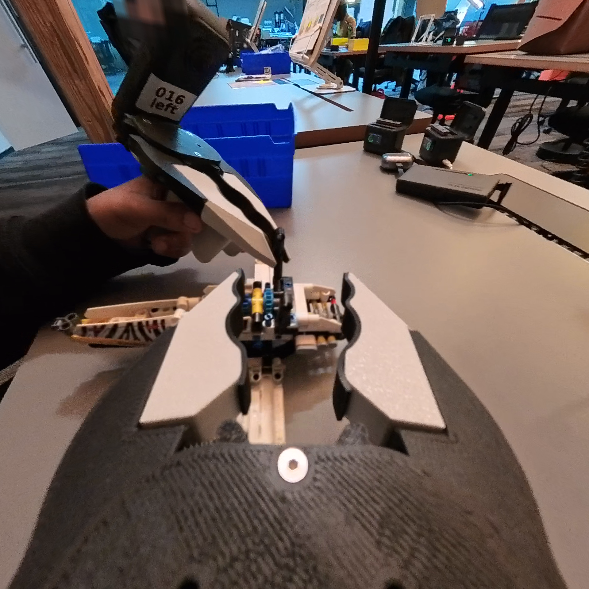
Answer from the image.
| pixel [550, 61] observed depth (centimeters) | 120 |
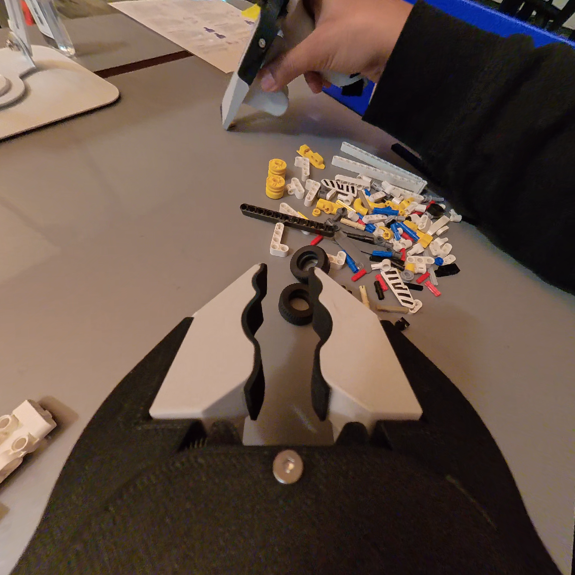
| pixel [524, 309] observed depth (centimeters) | 22 |
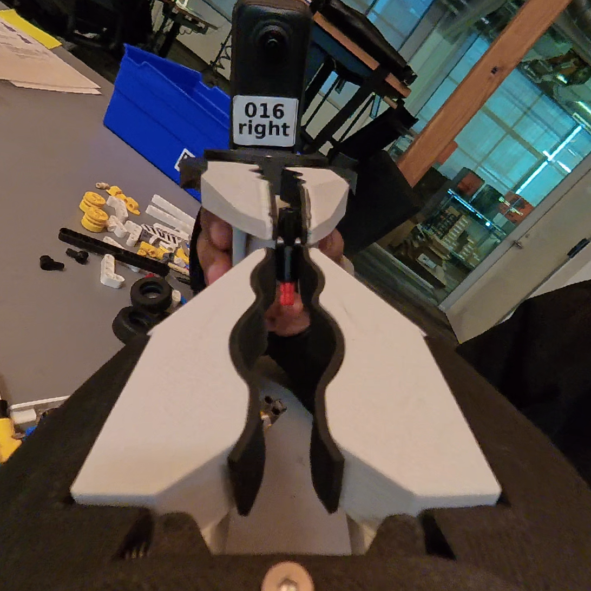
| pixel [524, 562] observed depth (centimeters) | 6 |
